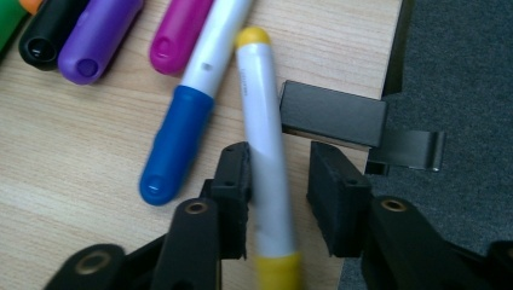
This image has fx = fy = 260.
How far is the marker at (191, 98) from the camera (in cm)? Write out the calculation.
Actual span ~ 1.6 cm
Opposite edges: (174, 92), (212, 106)
Span in the image = sqrt((212 - 174)**2 + (106 - 92)**2) = 40 px
Distance = focal length * actual span / span in the image = 260 * 1.6 / 40 = 10.4 cm
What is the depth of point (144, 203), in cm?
11.3
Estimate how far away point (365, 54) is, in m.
0.117
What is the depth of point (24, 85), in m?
0.123
